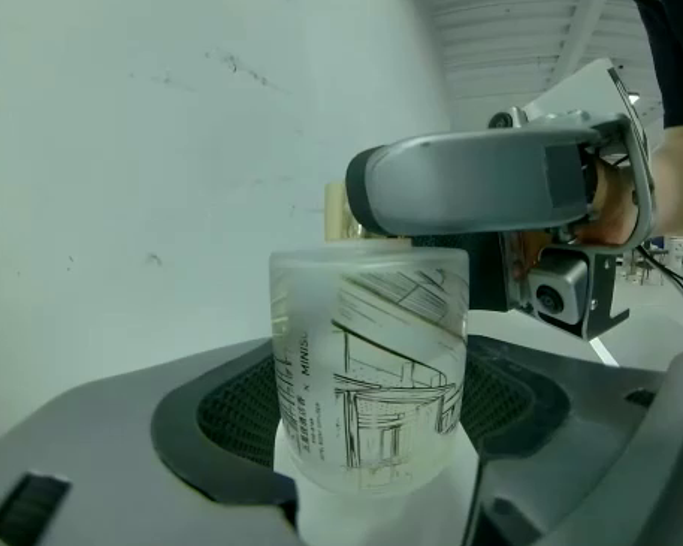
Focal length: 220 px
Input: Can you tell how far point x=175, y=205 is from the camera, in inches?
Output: Roughly 6.6 in from the viewpoint.
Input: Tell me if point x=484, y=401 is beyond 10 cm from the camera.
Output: No.
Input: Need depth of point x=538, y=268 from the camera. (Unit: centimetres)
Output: Approximately 9.8 cm.
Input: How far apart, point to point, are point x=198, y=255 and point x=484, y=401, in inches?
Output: They're about 8.9 in apart.
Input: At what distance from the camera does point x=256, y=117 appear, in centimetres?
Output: That's 20.9 cm.
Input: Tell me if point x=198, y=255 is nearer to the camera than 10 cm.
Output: No.
